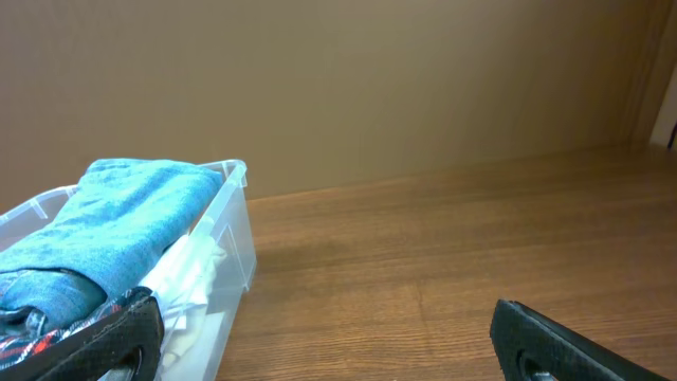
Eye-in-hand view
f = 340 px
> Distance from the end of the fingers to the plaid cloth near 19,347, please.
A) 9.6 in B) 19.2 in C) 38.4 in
A)
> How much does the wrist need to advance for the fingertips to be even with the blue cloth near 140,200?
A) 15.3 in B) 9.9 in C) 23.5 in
B)
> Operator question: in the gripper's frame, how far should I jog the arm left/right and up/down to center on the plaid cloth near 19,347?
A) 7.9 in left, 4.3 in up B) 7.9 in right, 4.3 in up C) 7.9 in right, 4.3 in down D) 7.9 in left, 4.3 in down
D)
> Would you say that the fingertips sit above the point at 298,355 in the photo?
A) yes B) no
A)
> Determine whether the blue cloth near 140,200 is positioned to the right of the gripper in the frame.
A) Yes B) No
B)
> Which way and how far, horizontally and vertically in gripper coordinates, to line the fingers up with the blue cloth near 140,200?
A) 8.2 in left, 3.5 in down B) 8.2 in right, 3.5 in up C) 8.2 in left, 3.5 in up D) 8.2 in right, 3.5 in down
A)
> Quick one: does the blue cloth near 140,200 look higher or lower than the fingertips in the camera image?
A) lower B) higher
B)
